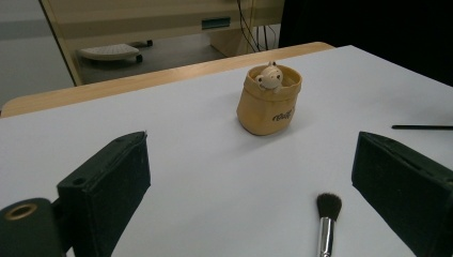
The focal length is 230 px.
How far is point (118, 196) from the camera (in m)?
0.071
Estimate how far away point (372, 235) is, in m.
0.230
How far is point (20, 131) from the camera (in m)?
0.315
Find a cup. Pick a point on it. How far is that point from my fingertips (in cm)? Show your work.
Where the fingertips would meet: pixel (246, 143), depth ≈ 11.4 cm
Cup: pixel (269, 101), depth ≈ 29.7 cm
Forward = object depth − fingertip depth = 29.7 − 11.4 = 18.3 cm
Right of the fingertips ≈ 4.5 cm
Down from the fingertips ≈ -4.2 cm
Straight-line distance = √(forward² + right² + down²) = √(18.3² + 4.5² + (-4.2)²) = 19.3 cm
